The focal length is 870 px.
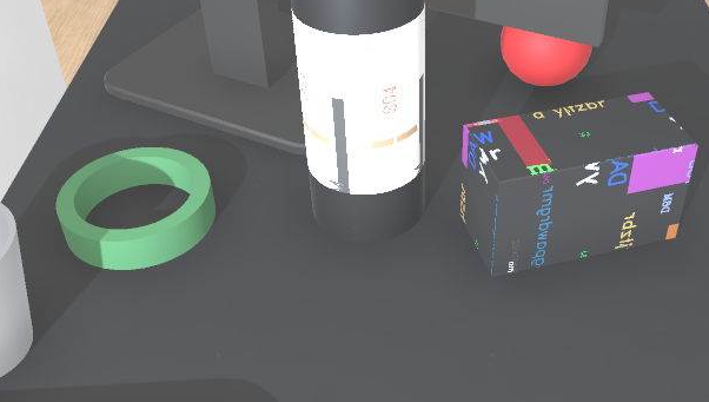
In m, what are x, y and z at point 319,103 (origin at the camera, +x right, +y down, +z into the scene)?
(-0.020, -0.057, 0.504)

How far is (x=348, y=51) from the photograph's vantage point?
472mm

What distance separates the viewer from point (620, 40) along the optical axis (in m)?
0.75

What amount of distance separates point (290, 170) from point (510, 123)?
0.17m

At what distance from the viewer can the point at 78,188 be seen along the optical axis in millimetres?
581

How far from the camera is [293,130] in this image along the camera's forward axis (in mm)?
646

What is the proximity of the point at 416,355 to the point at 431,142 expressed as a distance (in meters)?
0.21

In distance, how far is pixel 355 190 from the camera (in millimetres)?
534

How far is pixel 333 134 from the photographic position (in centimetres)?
51.2

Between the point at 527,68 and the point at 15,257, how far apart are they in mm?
393

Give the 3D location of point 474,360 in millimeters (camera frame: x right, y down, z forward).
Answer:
(67, 89, 481)

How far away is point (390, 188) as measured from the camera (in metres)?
0.54

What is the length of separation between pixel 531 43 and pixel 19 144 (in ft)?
2.03

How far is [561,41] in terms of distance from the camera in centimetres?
64.9

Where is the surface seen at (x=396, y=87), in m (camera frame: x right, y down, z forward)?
(0.024, -0.064, 0.493)

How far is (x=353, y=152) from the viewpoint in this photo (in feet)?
1.69
